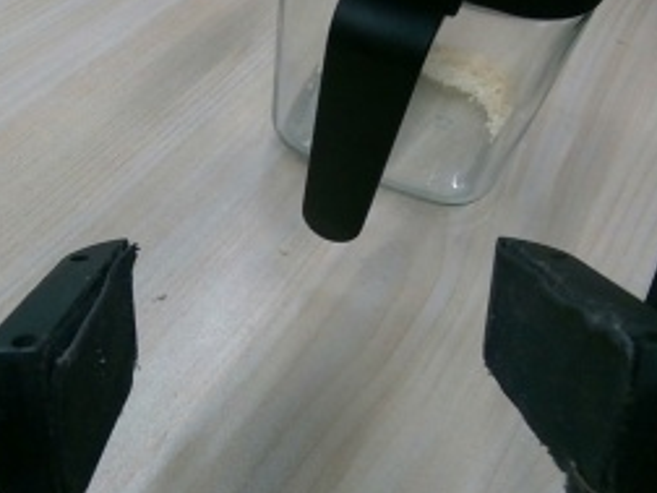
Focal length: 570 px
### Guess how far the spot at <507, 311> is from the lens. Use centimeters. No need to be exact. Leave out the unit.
10

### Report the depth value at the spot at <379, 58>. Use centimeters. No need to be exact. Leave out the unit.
11

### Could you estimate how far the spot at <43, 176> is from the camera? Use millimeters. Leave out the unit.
163

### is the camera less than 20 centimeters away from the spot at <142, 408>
Yes

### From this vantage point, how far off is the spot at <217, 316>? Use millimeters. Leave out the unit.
146

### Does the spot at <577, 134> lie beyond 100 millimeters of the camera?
Yes

